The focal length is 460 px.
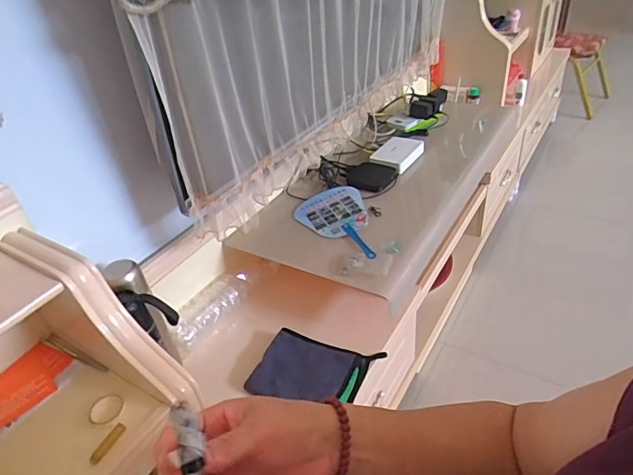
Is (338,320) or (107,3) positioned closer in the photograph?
(107,3)

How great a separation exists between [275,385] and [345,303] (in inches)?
9.66

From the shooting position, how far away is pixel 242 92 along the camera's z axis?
2.478ft

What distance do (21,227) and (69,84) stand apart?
214 millimetres

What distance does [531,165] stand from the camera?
5.516ft

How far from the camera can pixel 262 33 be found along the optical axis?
73.8 centimetres

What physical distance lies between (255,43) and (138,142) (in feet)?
0.828

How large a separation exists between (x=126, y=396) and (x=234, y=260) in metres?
0.421

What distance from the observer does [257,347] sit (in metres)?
0.861

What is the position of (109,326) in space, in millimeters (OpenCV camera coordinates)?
(-252, 109, 555)

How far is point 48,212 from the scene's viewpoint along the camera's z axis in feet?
2.324

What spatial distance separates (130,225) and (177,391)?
1.116 feet

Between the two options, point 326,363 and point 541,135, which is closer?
point 326,363

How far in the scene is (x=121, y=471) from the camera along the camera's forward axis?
0.511 metres

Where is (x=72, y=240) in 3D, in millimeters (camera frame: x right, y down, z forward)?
(-397, 4, 744)

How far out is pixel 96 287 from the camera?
547mm

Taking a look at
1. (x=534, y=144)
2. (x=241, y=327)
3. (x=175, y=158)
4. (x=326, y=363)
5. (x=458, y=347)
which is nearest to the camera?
(x=175, y=158)

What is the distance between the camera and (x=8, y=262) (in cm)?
56.8

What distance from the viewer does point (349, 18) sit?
96.8 centimetres

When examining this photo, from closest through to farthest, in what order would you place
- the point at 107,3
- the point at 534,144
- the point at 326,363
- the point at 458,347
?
the point at 107,3 < the point at 326,363 < the point at 458,347 < the point at 534,144

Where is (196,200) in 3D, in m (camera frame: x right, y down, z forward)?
(-0.197, -0.061, 0.748)

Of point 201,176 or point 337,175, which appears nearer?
point 201,176

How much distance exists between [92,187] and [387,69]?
0.816 m
